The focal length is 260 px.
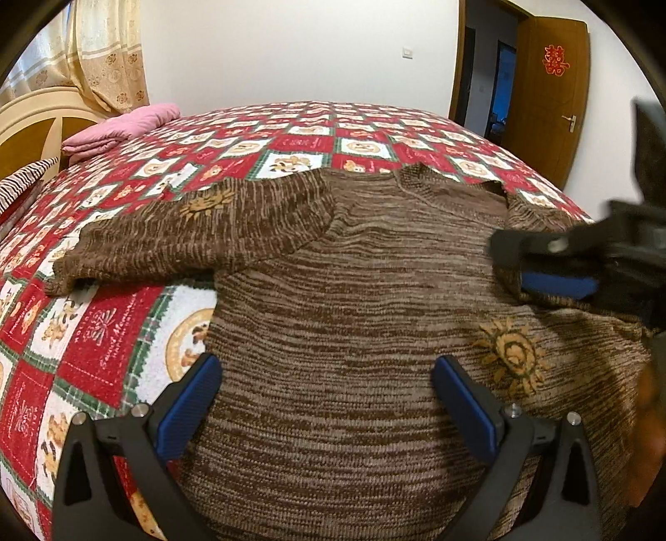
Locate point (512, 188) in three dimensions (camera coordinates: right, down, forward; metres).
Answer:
(0.268, -0.139, 0.276)

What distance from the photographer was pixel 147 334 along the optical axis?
10.8 cm

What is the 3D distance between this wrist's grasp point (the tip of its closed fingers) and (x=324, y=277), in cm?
3.9

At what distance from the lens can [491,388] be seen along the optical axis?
9.1cm

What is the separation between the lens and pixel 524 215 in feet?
0.68

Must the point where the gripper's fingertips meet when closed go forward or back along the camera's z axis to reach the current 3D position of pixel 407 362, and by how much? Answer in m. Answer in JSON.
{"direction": "back", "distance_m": 0.027}

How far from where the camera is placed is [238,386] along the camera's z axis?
0.09m

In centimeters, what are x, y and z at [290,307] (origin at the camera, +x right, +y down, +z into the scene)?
(-1.7, 1.1, 12.3)

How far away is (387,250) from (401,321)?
0.05m

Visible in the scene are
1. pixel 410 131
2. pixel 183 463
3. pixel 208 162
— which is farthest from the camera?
pixel 410 131

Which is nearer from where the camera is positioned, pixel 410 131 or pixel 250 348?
pixel 250 348

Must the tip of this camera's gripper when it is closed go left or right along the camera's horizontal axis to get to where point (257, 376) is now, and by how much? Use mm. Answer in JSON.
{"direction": "left", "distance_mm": 28}

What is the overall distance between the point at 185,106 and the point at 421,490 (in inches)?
90.98

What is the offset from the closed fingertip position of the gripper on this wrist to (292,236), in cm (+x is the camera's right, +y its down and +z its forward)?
(-2.1, -6.5, 2.6)

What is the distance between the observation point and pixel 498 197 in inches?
8.98

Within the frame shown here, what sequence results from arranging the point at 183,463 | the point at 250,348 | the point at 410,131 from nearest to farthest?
the point at 183,463, the point at 250,348, the point at 410,131

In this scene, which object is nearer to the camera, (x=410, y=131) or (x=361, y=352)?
(x=361, y=352)

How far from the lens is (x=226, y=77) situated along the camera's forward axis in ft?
4.31

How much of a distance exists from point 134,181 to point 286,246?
0.34 metres

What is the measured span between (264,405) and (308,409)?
1.7 cm

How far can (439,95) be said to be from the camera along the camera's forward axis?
4.745ft

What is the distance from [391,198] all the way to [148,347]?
0.21 m

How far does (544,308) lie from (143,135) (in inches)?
46.21

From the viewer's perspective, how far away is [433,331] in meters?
0.12

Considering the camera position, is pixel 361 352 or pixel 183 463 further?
pixel 361 352

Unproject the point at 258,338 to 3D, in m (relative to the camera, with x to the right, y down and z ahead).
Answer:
(-0.030, 0.024, 0.110)

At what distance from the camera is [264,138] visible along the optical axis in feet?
1.18
